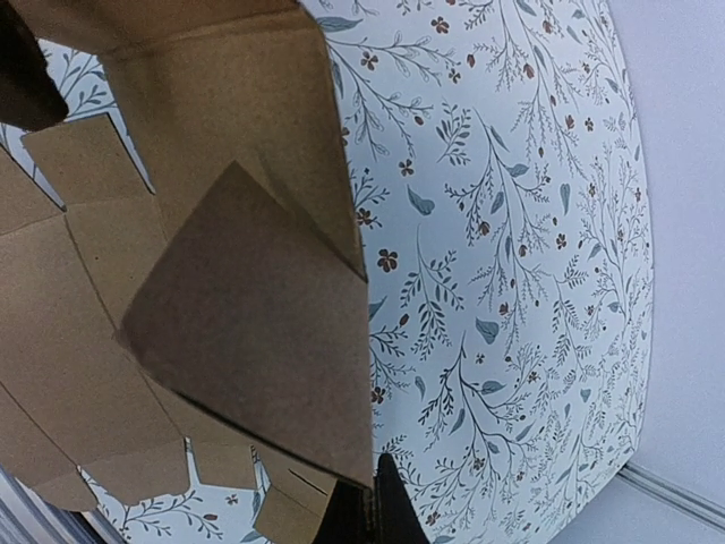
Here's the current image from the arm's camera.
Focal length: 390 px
Question: Depth reading at the surface at (249, 494)?
Answer: 25.5 centimetres.

Question: Which is the more distant of the surface at (621, 422) and the surface at (361, 100)?
Answer: The surface at (621, 422).

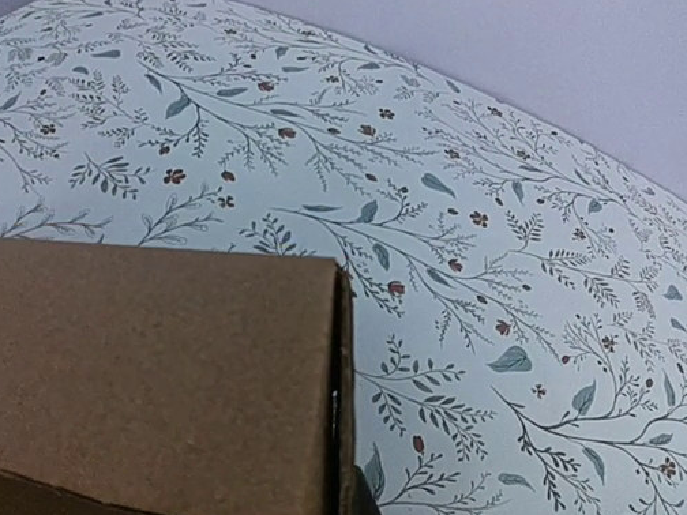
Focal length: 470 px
Question: Depth reading at the surface at (577, 40)?
Answer: 43.4 centimetres.

Question: Which is the more distant of the surface at (394, 260) and the surface at (53, 53)?
Answer: The surface at (53, 53).

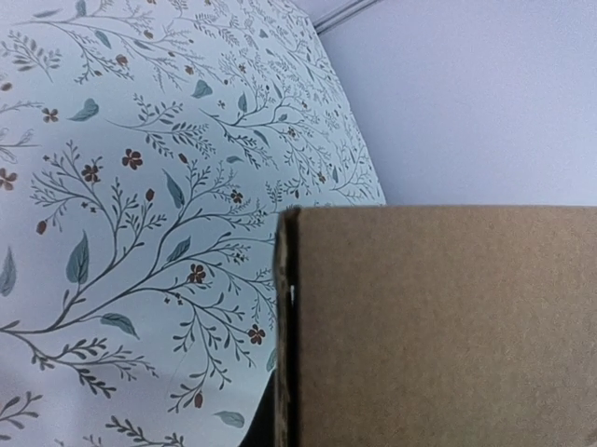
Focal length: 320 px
Question: Depth reading at the surface at (129, 73)?
Answer: 21.9 centimetres.

Question: Which is the more distant of the surface at (326, 178) and the surface at (177, 261)?
Answer: The surface at (326, 178).

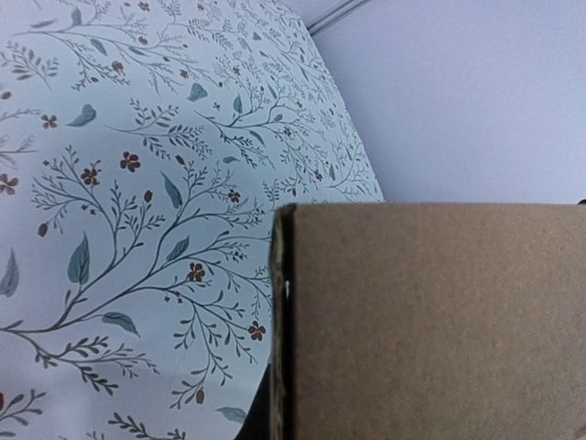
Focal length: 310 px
Question: Depth reading at the surface at (287, 75)?
Answer: 47.9 centimetres.

Question: Which is the more distant of the surface at (286, 54) and the surface at (21, 252)?
Answer: The surface at (286, 54).

